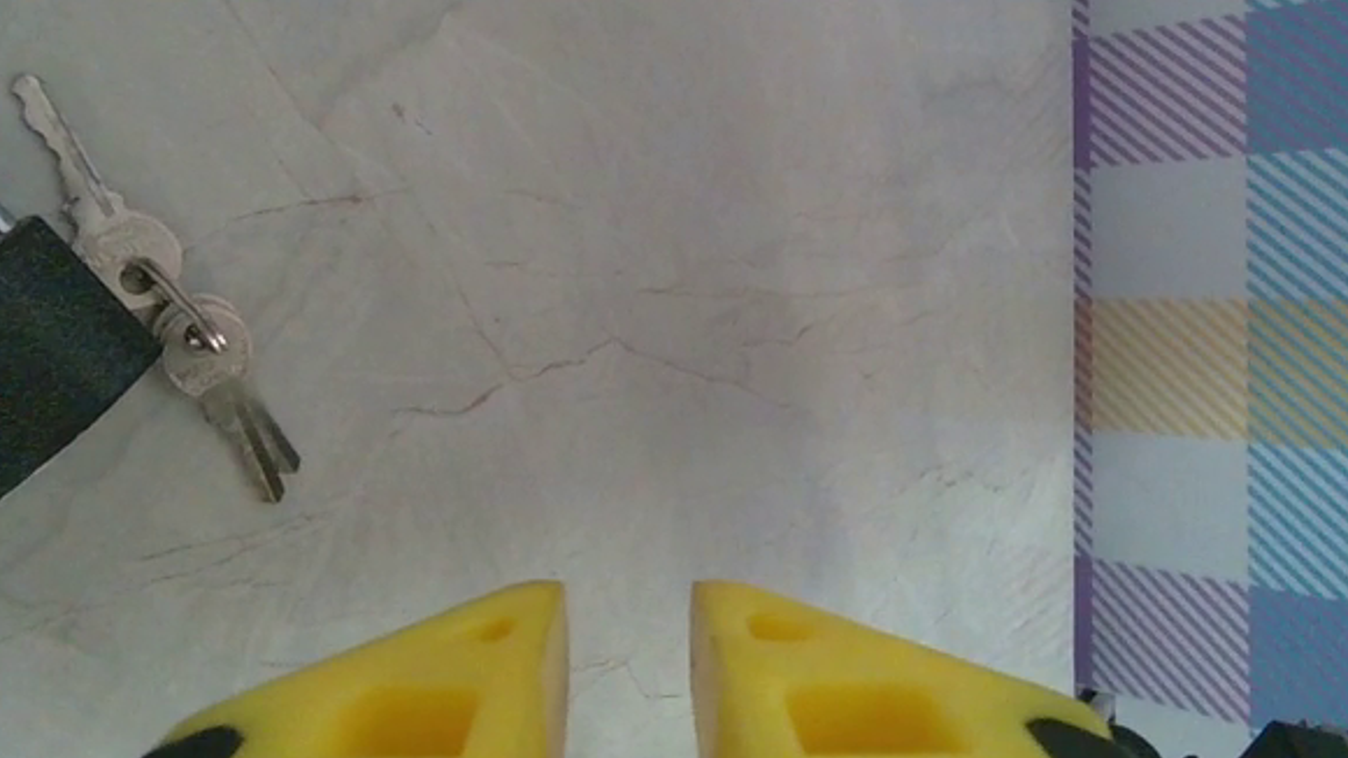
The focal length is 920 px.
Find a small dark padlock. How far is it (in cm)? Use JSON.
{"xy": [17, 349], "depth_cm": 12.8}
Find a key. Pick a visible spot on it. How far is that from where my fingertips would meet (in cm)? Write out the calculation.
Where the fingertips would meet: pixel (629, 630), depth ≈ 9.3 cm
Key: pixel (208, 375), depth ≈ 15.9 cm
Forward = object depth − fingertip depth = 15.9 − 9.3 = 6.6 cm
Right of the fingertips ≈ -7.3 cm
Down from the fingertips ≈ -1.9 cm
Distance = √(forward² + right² + down²) = √(6.6² + (-7.3)² + (-1.9)²) = 10.0 cm
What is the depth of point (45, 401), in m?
0.131
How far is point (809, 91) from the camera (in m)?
0.314
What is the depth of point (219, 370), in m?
0.161
